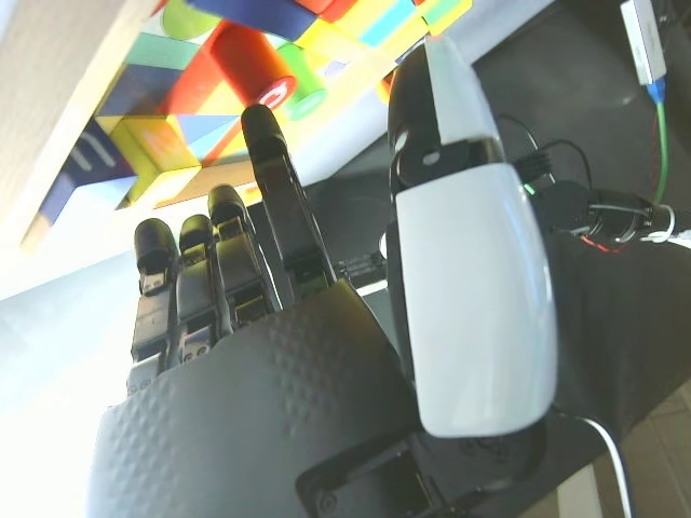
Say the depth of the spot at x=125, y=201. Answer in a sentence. It's roughly 0.145 meters from the lens.
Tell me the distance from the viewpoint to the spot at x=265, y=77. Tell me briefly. Estimated at 0.134 meters.
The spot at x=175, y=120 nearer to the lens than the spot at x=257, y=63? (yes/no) no
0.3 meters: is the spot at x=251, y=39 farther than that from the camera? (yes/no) no
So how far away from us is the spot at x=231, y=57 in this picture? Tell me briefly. Roughly 0.133 meters.
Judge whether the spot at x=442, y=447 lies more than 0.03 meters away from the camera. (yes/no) yes
